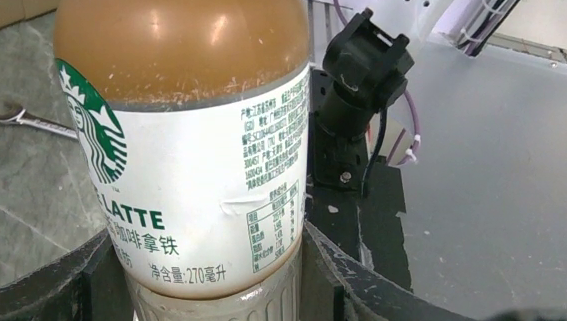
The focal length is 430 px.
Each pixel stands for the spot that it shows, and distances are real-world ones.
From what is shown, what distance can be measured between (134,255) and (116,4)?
0.176ft

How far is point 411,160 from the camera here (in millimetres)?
570

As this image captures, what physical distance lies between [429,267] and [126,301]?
41.7 cm

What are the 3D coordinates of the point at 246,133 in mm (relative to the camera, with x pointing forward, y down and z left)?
(78, -5, 7)

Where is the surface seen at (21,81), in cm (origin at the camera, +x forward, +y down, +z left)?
(47.9, -9.3, 30.8)

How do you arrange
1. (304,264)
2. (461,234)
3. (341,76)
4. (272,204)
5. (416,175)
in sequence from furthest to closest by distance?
1. (416,175)
2. (461,234)
3. (341,76)
4. (304,264)
5. (272,204)

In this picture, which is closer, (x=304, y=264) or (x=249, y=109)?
(x=249, y=109)

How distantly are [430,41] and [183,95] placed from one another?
2.536 ft

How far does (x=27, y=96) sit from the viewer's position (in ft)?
1.54

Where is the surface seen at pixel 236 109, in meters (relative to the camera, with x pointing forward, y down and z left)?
(0.074, -0.009, 0.008)

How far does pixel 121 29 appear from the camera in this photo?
6.7cm

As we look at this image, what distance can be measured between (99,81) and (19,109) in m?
0.46

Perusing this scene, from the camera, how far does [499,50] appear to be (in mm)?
814

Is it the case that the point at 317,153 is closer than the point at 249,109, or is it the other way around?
the point at 249,109

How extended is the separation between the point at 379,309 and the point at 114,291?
0.07 metres

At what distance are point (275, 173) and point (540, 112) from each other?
75.5cm

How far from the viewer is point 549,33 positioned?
0.87 meters

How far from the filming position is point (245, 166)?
0.08m

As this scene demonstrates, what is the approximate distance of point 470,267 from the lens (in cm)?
49.1

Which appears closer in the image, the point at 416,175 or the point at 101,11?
the point at 101,11

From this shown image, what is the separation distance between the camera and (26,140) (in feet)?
1.42

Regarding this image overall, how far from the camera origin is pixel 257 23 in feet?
0.24

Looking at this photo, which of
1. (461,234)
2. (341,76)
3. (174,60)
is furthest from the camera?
(461,234)
